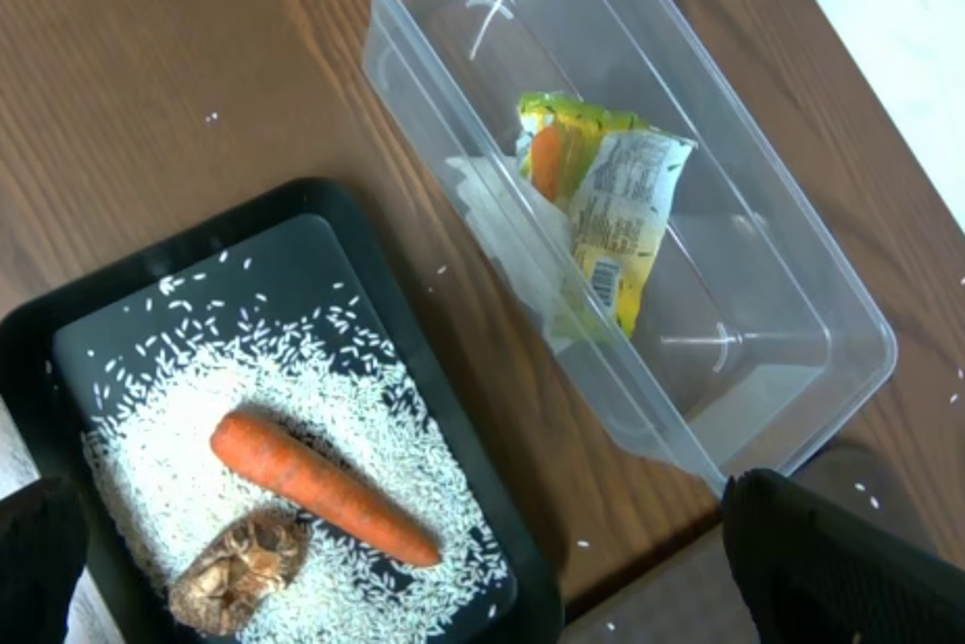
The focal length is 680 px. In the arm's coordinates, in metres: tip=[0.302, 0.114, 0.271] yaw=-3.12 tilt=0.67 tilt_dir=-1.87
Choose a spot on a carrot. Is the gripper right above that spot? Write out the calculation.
Carrot: at (257, 447)
Going straight down, the gripper lands at: (276, 418)
Offset right in the image ≈ -0.010 m
Offset up in the image ≈ -0.013 m
Image right, in the arm's axes = (cos(yaw), sin(yaw)) = (cos(-3.12), sin(-3.12)) = (-1.000, -0.022)
Image up, in the arm's axes = (-sin(yaw), cos(yaw)) = (0.022, -1.000)
Move = offset right × image right + offset up × image up = -0.010 × (-1.000, -0.022) + (-0.013) × (0.022, -1.000) = (0.010, 0.013) m
Target = tip + move = (0.302, 0.114) + (0.010, 0.013) = (0.312, 0.127) m
Distance to move = √(0.010² + 0.013²) = 0.016 m
Lined up (within 0.02 m)? 0.016 < 0.02, so yes
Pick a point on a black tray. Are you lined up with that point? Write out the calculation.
Black tray: at (307, 209)
Going straight down, the gripper lands at: (276, 418)
Offset right in the image ≈ 0.012 m
Offset up in the image ≈ 0.114 m
Image right, in the arm's axes = (cos(yaw), sin(yaw)) = (cos(-3.12), sin(-3.12)) = (-1.000, -0.022)
Image up, in the arm's axes = (-sin(yaw), cos(yaw)) = (0.022, -1.000)
Move = offset right × image right + offset up × image up = 0.012 × (-1.000, -0.022) + 0.114 × (0.022, -1.000) = (-0.009, -0.114) m
Target = tip + move = (0.302, 0.114) + (-0.009, -0.114) = (0.293, 0.000) m
Distance to move = √((-0.009)² + (-0.114)²) = 0.114 m
Lined up (within 0.02 m)? 0.114 ≥ 0.02, so no
